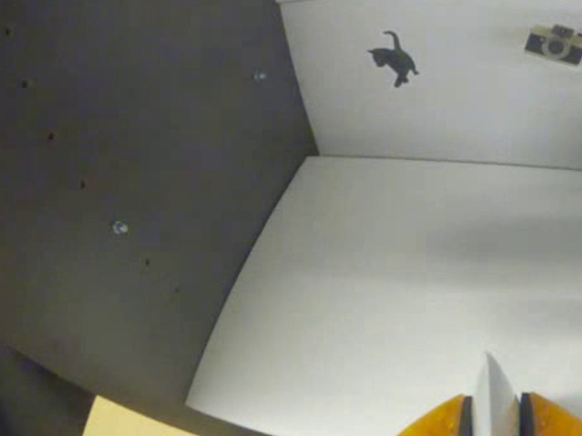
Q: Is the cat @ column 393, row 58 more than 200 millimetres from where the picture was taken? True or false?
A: true
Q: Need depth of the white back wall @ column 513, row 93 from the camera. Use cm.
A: 28.3 centimetres
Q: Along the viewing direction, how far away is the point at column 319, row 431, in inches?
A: 8.1 inches
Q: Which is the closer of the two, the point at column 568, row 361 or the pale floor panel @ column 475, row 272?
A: the point at column 568, row 361
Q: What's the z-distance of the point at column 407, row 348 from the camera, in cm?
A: 22.2 centimetres
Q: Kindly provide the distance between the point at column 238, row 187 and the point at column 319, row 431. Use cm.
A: 19.1 centimetres
